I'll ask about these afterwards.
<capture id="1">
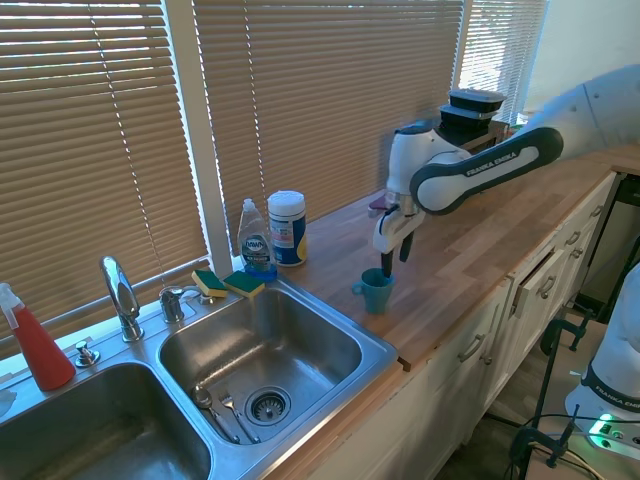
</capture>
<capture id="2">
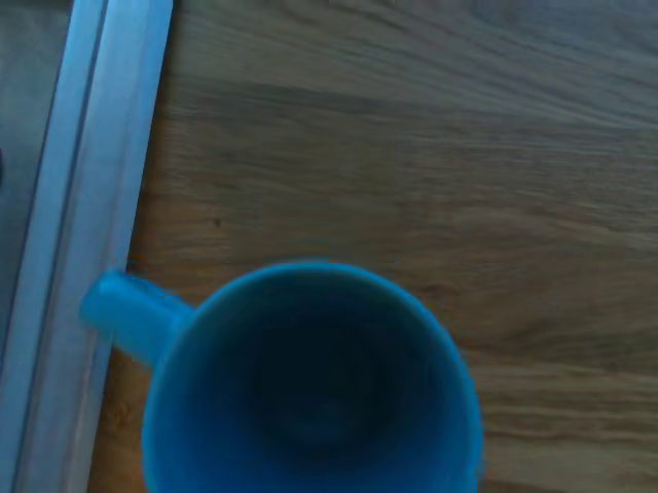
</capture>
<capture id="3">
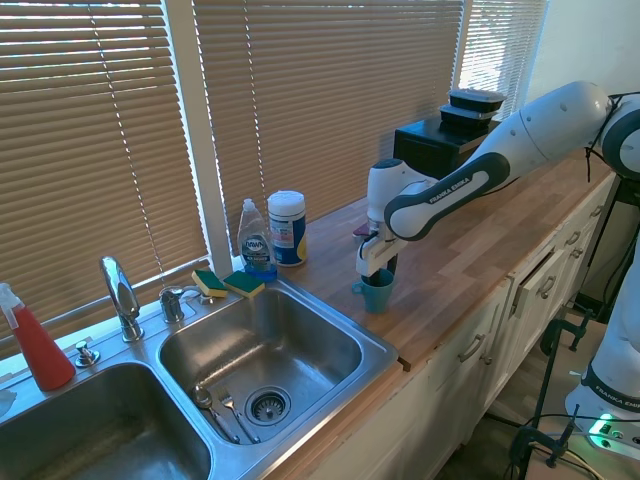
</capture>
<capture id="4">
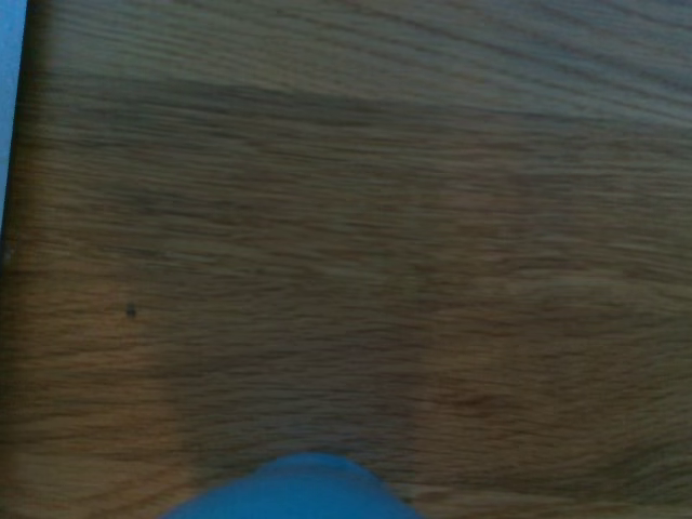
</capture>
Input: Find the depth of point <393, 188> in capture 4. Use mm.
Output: 185 mm
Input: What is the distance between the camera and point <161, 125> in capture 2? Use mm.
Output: 283 mm
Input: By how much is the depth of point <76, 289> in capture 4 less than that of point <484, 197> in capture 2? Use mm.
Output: 97 mm
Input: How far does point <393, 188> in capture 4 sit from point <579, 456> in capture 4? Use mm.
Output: 92 mm
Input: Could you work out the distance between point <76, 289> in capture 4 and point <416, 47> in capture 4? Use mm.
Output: 118 mm
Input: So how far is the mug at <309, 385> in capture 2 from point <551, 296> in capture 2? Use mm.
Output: 113 mm
